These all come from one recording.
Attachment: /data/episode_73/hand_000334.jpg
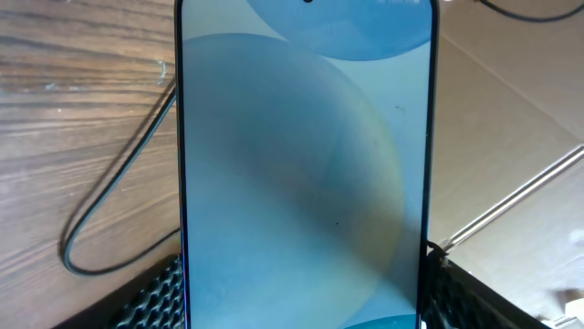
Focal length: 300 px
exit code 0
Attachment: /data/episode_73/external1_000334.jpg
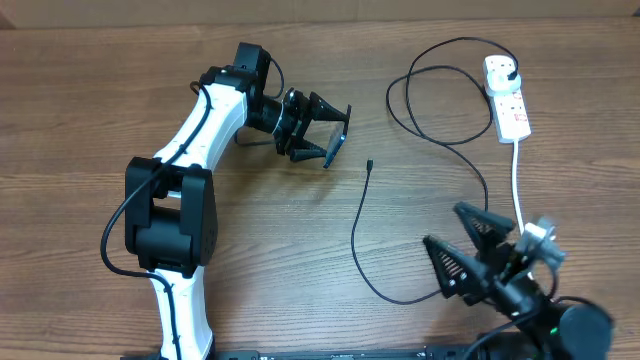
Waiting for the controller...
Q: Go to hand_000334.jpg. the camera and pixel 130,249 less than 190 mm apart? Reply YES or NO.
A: NO
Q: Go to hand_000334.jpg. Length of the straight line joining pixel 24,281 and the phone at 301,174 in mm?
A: 274 mm
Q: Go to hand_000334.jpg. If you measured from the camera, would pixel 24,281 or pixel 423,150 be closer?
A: Pixel 423,150
